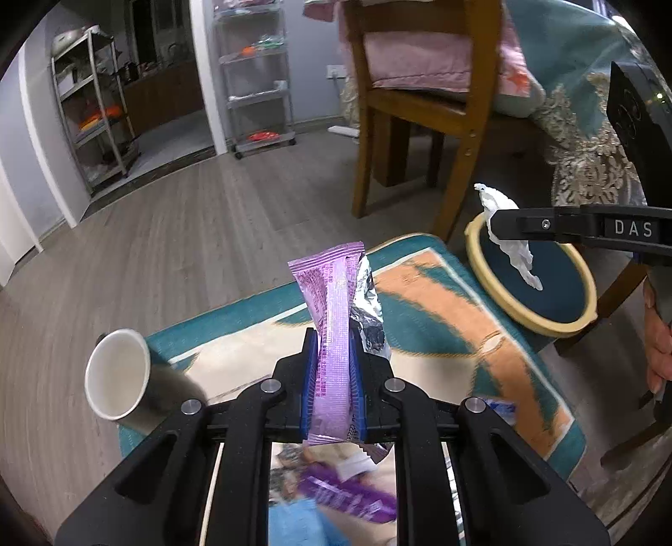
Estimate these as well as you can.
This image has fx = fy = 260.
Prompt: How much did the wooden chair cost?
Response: The photo doesn't show what the chair cost, so I can't tell.

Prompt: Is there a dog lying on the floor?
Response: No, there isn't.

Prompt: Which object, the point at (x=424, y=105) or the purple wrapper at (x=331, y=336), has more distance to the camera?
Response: The point at (x=424, y=105), it's more distant.

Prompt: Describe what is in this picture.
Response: A black gripper holds a pinkish-purple wrapper above a teal, orange and cream mat with a mug and other wrappers on it, while a second gripper marked DAS holds a crumpled white tissue near a round bin, with a wooden chair and wheeled shelves behind.

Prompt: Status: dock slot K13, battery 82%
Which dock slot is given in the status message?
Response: Dock slot K13.

